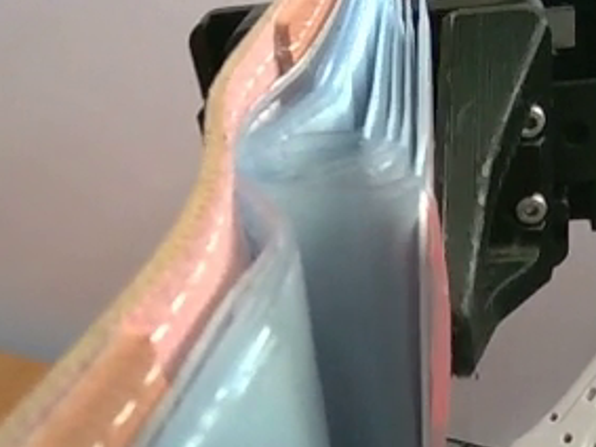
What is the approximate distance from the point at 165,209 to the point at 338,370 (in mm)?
683

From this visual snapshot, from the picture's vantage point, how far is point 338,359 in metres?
0.098

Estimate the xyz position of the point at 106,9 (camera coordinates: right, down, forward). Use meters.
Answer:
(-0.155, -0.175, 0.739)

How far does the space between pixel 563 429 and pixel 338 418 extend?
0.394 meters

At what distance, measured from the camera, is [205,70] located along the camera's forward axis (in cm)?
20.7

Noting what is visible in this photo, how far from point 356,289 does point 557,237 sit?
0.116m

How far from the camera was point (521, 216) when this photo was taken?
0.186 m

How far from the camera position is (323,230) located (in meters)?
0.097

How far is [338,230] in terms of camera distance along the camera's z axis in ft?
0.317

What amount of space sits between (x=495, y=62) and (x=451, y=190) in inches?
1.36

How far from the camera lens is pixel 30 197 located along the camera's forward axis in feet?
2.582

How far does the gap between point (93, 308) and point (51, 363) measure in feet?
0.230

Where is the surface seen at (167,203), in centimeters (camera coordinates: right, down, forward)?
(-11.4, -1.6, 76.9)

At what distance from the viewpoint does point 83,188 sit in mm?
778

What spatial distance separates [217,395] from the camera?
7.8 centimetres

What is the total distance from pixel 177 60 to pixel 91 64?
0.245 ft

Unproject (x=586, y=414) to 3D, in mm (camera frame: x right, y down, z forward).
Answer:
(164, 108, 446)

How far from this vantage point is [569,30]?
194 mm
